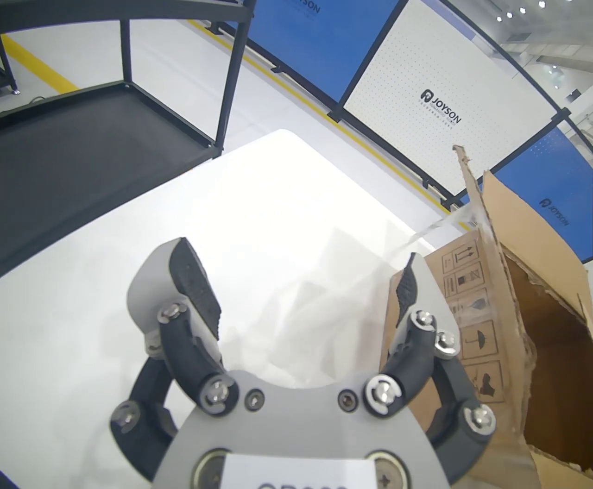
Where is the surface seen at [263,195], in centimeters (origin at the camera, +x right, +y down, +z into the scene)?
(-6.3, -8.2, 36.3)

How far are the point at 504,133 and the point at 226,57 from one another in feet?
8.043

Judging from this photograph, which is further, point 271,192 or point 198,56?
point 198,56

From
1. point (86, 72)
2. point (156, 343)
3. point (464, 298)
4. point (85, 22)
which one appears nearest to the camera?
point (156, 343)

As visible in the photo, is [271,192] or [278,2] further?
[278,2]

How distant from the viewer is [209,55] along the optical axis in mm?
1727

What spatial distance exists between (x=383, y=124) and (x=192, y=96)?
163.2 cm

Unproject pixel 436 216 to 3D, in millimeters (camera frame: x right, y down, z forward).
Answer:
(1248, -270, 2037)

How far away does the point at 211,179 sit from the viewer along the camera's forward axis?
1.082 ft

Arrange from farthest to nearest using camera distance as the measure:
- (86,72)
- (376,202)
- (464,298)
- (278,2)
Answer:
(278,2), (86,72), (376,202), (464,298)

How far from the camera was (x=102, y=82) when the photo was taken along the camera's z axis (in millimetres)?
1081

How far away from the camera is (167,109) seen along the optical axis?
0.637 m

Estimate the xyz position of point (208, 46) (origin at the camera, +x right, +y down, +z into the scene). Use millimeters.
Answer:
(-810, -1711, 1796)

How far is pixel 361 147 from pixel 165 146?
1.866 metres

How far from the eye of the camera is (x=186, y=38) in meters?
1.703

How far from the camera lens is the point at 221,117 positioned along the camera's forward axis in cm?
58.1

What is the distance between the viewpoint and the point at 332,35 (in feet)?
5.687

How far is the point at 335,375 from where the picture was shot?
0.855 feet

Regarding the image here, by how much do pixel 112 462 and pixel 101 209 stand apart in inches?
18.37

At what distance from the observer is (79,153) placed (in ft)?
1.561

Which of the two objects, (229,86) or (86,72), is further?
(86,72)

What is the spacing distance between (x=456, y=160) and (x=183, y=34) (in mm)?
2641

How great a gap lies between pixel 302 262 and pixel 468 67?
2.228m
